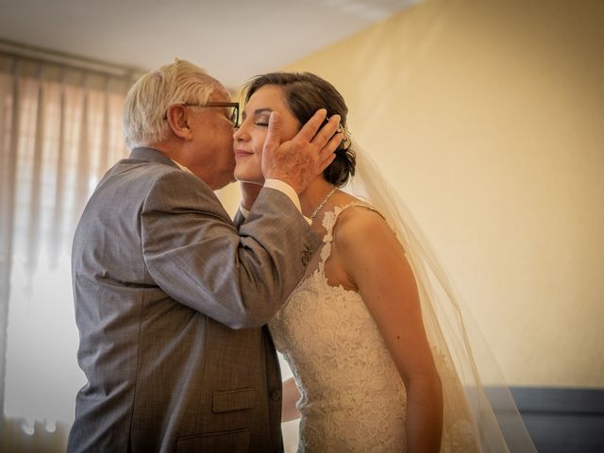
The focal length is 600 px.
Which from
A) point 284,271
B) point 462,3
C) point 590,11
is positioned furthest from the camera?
point 462,3

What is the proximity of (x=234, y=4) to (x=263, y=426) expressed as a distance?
2.85m

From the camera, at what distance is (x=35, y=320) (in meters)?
4.49

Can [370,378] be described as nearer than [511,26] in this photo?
Yes

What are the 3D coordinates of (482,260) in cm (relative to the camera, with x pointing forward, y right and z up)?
(329, 99, -18)

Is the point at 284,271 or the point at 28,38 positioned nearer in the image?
the point at 284,271

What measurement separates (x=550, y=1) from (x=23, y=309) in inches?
158

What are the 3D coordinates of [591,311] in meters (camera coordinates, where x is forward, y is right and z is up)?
(2.78, 1.34, -0.40)

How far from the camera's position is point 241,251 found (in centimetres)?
146

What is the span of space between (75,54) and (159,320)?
3732mm

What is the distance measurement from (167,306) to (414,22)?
282 cm

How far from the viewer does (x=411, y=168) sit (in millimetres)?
3750

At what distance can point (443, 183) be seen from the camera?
3.53 meters

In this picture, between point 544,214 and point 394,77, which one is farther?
point 394,77

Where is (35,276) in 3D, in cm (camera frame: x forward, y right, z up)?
(453, -201, -37)

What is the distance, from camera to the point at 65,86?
480 centimetres

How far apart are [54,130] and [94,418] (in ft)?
12.0

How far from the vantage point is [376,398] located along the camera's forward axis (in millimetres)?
1780

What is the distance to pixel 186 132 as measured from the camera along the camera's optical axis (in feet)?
6.40

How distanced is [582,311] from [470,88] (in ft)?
4.50

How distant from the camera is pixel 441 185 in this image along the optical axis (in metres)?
3.54

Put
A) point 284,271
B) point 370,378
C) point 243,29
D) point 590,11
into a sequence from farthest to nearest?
1. point 243,29
2. point 590,11
3. point 370,378
4. point 284,271

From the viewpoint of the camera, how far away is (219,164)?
2064 millimetres
